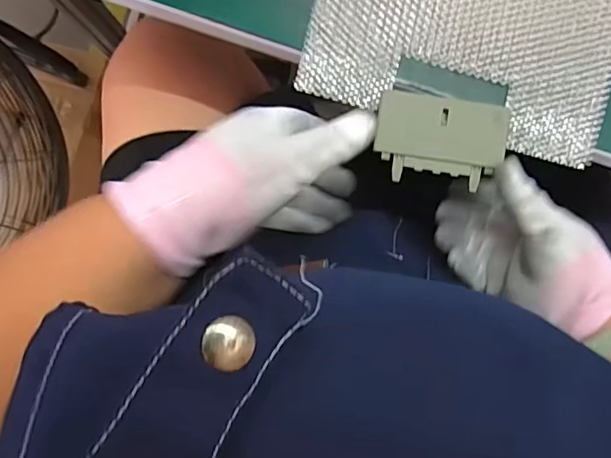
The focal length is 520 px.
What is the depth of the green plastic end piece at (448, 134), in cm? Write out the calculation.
Edge pixels: (375, 132), (505, 151)
Actual span: about 8.7 cm
Apparent span = sqrt((505 - 375)^2 + (151 - 132)^2) = 131 px
Depth = focal length * actual span / apparent span = 520 * 8.7 / 131 = 34.5 cm
